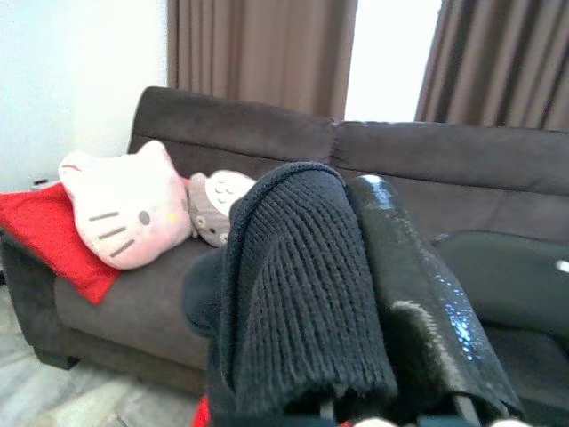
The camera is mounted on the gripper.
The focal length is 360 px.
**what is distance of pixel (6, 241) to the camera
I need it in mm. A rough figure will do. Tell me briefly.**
About 1011 millimetres from the camera.

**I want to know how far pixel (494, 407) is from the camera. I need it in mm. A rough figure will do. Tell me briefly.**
Roughly 75 millimetres.

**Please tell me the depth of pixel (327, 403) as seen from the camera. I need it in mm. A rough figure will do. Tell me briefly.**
It's roughly 74 millimetres from the lens.

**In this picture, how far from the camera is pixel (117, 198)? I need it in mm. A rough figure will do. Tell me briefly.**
Depth: 943 millimetres.

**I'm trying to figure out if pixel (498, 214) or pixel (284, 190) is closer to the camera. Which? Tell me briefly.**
Pixel (284, 190) sits closer.

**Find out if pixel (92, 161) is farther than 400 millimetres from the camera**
yes

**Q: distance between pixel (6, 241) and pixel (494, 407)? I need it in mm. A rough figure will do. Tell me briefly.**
approx 1255 millimetres

